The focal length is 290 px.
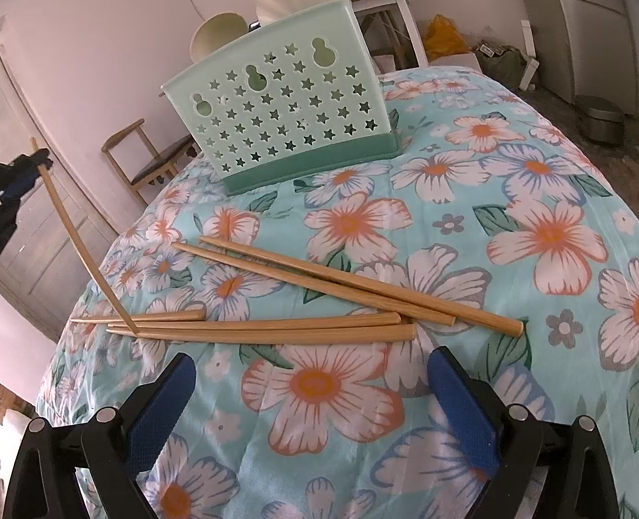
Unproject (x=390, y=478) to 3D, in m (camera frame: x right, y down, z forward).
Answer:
(0.025, 0.074, 0.075)

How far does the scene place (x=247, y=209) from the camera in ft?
0.796

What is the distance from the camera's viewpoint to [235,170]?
27.2 centimetres

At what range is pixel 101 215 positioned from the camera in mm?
1462

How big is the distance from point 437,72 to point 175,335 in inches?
17.64

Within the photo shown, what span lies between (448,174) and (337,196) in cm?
8.0

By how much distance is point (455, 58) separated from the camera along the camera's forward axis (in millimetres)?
1268

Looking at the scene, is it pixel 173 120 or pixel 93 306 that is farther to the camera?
pixel 173 120

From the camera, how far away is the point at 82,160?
1176 millimetres

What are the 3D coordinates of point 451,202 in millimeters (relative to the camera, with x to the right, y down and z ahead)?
(79, -34, 157)

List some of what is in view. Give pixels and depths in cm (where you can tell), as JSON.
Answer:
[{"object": "floral tablecloth", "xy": [547, 247], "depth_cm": 11.1}, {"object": "wooden chair", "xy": [149, 153], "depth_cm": 153.8}, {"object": "chopstick", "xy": [79, 247]}, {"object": "mint green utensil holder", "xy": [285, 106], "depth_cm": 21.5}]

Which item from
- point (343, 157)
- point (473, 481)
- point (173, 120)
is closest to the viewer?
point (473, 481)

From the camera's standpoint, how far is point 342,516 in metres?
0.068

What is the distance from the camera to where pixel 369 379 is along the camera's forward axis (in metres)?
0.107

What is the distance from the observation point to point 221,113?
22.5 cm

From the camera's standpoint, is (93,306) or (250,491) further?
(93,306)

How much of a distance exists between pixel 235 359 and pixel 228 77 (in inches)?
8.47

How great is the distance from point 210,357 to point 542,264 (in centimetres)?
17.6
